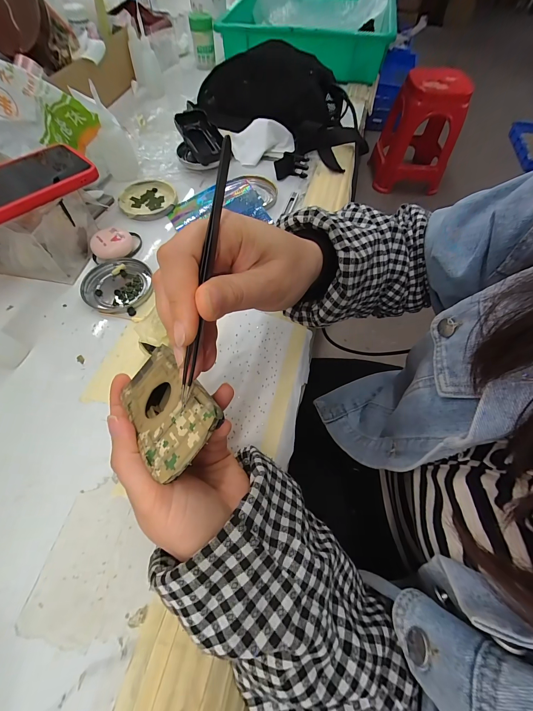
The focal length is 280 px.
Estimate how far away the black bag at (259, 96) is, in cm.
47.0
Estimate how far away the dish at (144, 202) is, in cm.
41.3
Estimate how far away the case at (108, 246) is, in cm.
35.5
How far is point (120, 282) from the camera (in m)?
0.331
